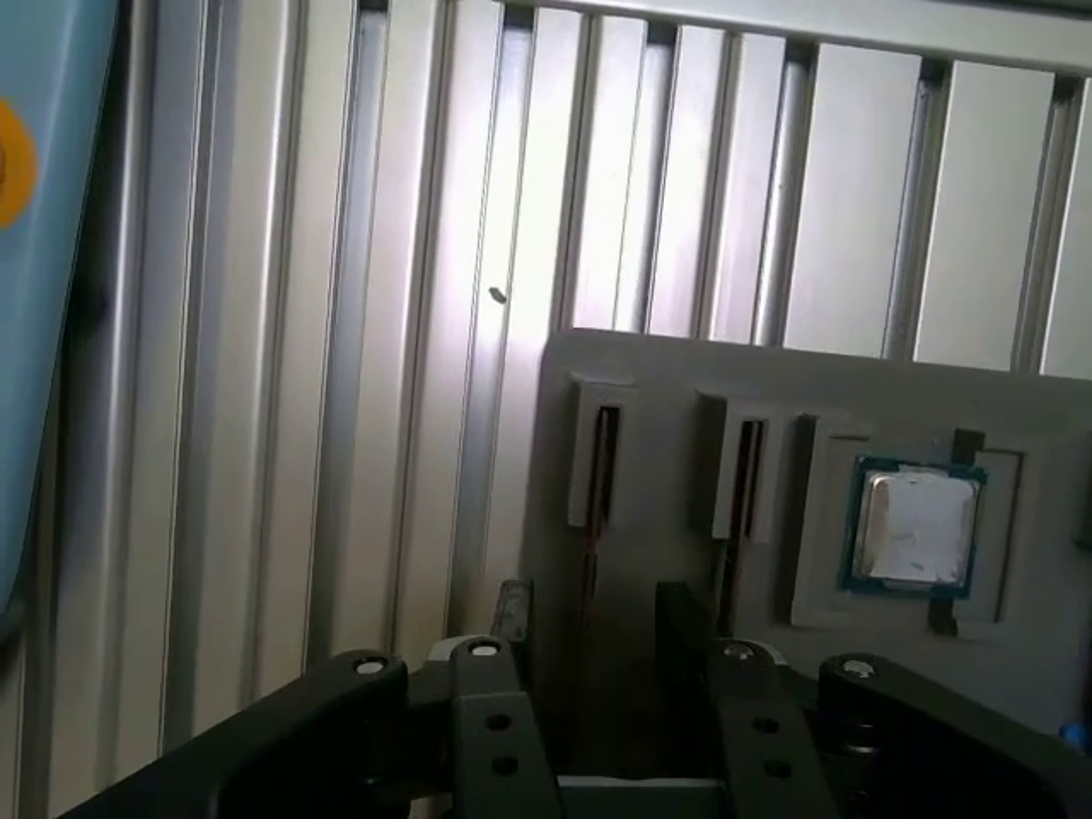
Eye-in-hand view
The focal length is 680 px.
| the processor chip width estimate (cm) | 3.5 |
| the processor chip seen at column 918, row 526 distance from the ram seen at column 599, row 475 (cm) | 8.8 |
